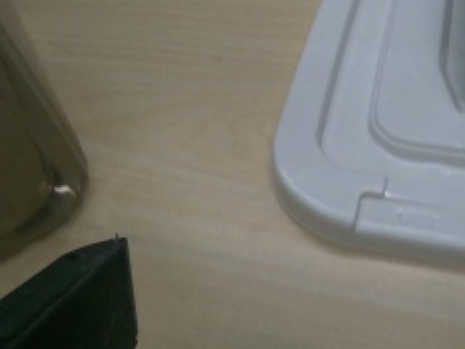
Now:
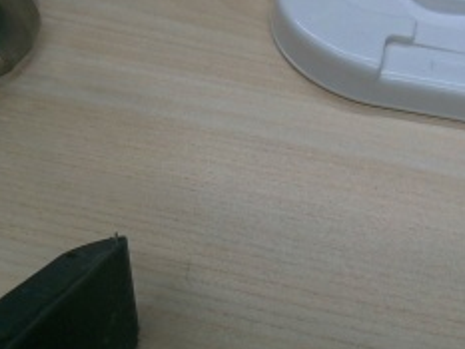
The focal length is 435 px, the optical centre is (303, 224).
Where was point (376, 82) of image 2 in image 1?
[352, 233]
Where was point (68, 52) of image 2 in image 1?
[109, 203]
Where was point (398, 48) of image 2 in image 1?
[370, 202]
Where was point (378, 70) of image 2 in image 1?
[353, 223]
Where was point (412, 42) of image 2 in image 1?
[382, 196]
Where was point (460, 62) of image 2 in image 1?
[422, 214]
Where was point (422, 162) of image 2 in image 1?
[392, 301]
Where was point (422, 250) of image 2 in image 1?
out of view
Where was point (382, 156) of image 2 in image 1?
[358, 295]
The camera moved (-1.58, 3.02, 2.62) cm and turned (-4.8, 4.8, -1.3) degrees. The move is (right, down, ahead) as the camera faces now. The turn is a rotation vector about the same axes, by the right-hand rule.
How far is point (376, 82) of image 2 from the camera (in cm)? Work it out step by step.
In image 1: (352, 233)
Lens distortion: small
Without the rotation = (352, 233) rotated by (4.8, -4.8, 1.3) degrees = (316, 197)
Shift in y = 197 - 82 = 115 px
Pixels from centre = 197 - 224 = -27 px
Depth = (focal length * move down - pixels from centre * move ahead) / shift = (435 * 3.02 - (-27) * 2.62) / 115 = (1313.7 - (-70.74)) / 115 = 1384.44 / 115 = 12.0 cm
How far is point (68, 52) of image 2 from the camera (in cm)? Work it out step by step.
In image 1: (109, 203)
Lens distortion: small
Without the rotation = (109, 203) rotated by (4.8, -4.8, 1.3) degrees = (63, 159)
Shift in y = 159 - 52 = 107 px
Pixels from centre = 159 - 224 = -65 px
Depth = (focal length * move down - pixels from centre * move ahead) / shift = (435 * 3.02 - (-65) * 2.62) / 107 = (1313.7 - (-170.3)) / 107 = 1484 / 107 = 13.9 cm
